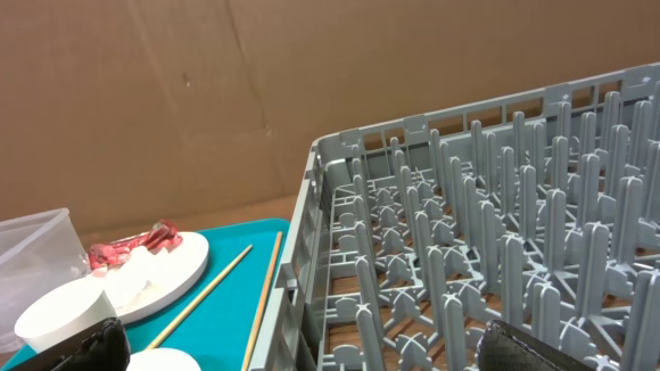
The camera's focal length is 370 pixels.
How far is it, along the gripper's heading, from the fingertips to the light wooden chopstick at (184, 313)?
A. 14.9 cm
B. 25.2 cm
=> B
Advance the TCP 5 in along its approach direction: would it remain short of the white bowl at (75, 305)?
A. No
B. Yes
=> B
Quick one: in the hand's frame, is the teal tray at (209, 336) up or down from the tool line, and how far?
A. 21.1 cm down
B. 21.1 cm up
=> A
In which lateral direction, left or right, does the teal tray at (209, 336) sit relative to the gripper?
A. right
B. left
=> B
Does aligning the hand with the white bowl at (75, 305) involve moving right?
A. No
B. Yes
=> A
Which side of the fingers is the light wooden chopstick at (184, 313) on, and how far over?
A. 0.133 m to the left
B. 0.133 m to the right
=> A
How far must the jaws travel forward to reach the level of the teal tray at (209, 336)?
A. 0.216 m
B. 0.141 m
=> A
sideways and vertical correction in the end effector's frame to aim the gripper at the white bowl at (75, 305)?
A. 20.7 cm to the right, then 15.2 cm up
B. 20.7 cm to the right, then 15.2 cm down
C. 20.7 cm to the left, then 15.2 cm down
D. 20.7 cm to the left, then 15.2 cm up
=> C
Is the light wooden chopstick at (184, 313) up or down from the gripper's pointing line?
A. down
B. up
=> A
